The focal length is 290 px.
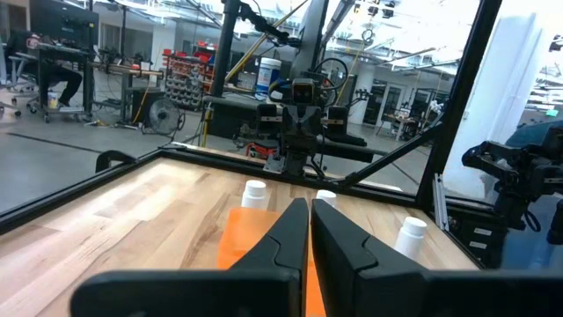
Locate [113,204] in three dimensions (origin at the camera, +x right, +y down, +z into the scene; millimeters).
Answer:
(-316, 81, 525)

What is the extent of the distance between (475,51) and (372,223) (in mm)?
503

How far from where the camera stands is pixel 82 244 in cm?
40.8

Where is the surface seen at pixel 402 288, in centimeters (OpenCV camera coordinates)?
(1.7, 1.8, 4.1)

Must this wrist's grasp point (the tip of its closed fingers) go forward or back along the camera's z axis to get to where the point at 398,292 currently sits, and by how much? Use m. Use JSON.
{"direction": "back", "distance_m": 0.068}

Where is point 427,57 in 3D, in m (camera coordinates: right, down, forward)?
(2.333, -1.678, 4.578)

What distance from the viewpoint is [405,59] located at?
15.186ft

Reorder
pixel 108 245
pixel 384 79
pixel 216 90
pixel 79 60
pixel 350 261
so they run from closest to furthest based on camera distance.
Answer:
pixel 350 261 → pixel 108 245 → pixel 216 90 → pixel 79 60 → pixel 384 79

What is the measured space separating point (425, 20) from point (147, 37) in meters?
4.338

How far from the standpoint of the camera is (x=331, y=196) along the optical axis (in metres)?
0.532

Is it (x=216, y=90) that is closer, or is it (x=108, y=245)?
(x=108, y=245)

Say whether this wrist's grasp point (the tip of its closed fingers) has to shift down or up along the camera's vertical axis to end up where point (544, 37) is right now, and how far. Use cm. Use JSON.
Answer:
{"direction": "up", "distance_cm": 139.8}

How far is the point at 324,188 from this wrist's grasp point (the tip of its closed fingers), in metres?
0.742

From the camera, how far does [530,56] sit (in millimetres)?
3197

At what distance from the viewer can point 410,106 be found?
482.4cm

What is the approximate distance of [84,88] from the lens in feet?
12.164

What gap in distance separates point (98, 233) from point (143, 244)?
0.072 meters

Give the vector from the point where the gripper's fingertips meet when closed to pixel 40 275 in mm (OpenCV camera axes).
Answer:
(-307, 119, 233)

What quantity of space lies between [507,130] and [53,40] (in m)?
5.621

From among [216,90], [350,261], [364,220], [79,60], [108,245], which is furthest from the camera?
[79,60]

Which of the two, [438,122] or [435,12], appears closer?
[438,122]

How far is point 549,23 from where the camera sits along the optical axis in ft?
10.215

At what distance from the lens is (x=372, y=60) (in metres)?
4.700

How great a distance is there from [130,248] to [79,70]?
4.313 meters

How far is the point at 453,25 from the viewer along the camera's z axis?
4.392 metres

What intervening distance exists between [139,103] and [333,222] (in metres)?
4.297
